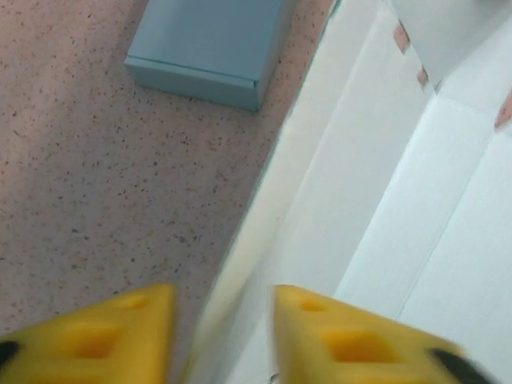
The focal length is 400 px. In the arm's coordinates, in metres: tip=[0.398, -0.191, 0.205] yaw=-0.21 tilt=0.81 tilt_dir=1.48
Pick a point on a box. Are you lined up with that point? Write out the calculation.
Box: pixel (208, 43)
Where the gripper would land if lowered vertically: (223, 305)
Error right in the image ≈ -0.030 m
Error up in the image ≈ 0.176 m
Image right, in the arm's axes = (cos(yaw), sin(yaw)) = (cos(-0.21), sin(-0.21)) = (0.978, -0.208)
Image up, in the arm's axes = (-sin(yaw), cos(yaw)) = (0.208, 0.978)
Move = error right × image right + error up × image up = -0.030 × (0.978, -0.208) + 0.176 × (0.208, 0.978) = (0.007, 0.178) m
New position = tip + move = (0.398, -0.191) + (0.007, 0.178) = (0.405, -0.013) m
Distance to move = √(0.007² + 0.178²) = 0.178 m
Lined up (within 0.02 m)? 0.178 ≥ 0.02, so no
